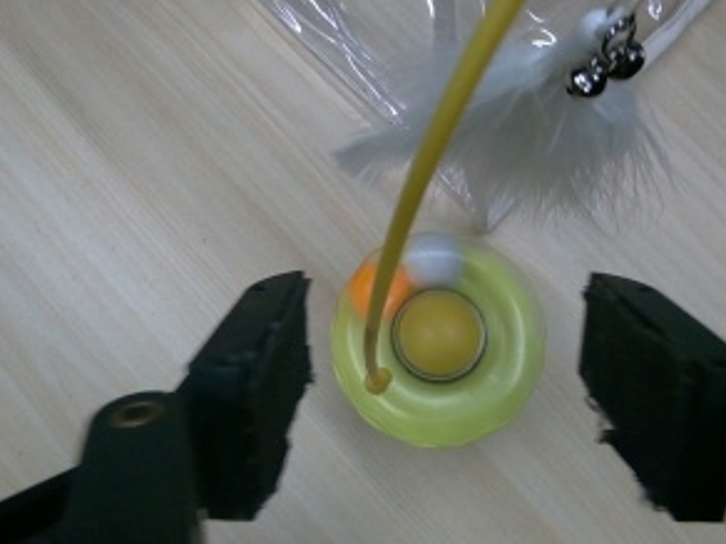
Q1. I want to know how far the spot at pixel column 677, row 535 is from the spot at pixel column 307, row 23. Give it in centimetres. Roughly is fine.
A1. 32

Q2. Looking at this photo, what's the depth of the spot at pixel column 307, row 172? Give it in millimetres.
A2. 278

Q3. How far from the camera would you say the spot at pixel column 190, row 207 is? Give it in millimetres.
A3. 279

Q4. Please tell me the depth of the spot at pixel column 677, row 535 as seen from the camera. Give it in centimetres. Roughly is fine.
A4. 24

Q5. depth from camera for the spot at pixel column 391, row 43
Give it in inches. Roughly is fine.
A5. 11

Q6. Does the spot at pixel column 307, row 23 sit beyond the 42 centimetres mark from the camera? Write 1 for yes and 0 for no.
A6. 0

